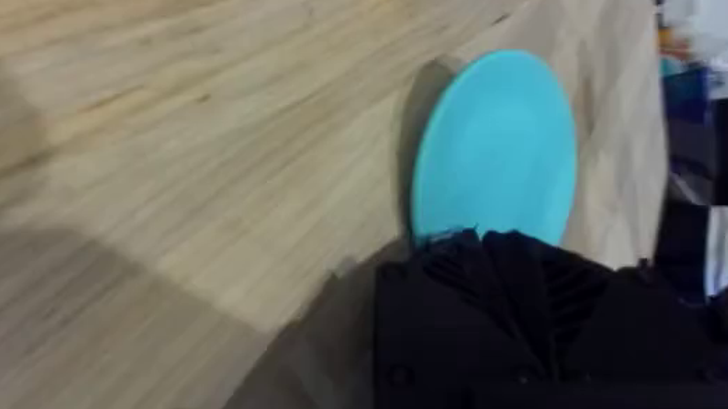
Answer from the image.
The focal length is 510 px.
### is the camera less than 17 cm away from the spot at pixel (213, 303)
Yes.

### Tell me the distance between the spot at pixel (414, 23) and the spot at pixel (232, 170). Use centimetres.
~11 cm.

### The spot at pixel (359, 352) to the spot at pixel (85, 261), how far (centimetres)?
~9 cm.

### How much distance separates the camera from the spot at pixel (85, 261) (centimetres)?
~10 cm.

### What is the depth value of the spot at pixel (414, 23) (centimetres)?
~20 cm.

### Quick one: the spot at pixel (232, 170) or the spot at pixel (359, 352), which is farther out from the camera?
The spot at pixel (359, 352).

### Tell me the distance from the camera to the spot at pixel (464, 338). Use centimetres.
~14 cm.

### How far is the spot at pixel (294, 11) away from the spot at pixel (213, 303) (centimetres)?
~8 cm.

